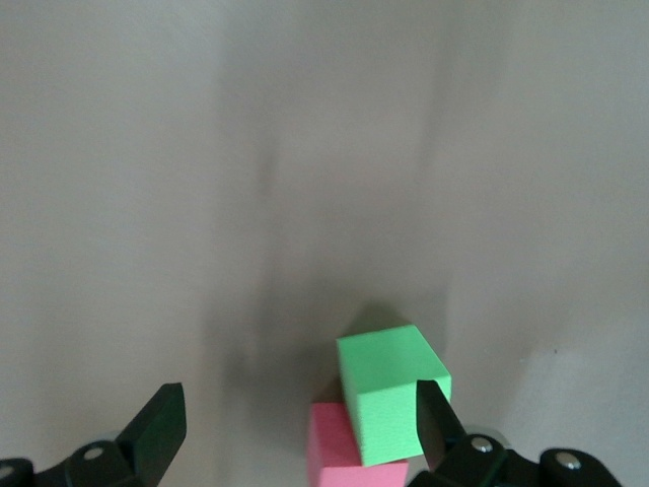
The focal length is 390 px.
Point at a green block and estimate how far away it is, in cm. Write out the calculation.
Pixel: (383, 362)
Endpoints: (386, 330), (411, 456)
Size in pixels = √((411 - 386)² + (456 - 330)²) = 128 px
Real size ≈ 8.2 cm
Depth = focal length × real size / size in pixels = 390 × 8.2 / 128 = 25.0 cm
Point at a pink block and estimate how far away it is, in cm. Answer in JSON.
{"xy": [335, 464], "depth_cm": 25.2}
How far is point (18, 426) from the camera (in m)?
0.265
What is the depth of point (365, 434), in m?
0.239
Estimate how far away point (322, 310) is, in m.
0.276
